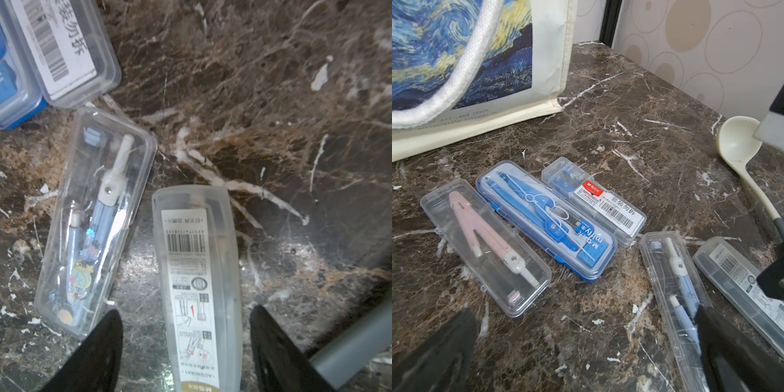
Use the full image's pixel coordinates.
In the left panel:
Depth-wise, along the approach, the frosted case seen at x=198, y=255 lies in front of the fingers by 2.7 centimeters.
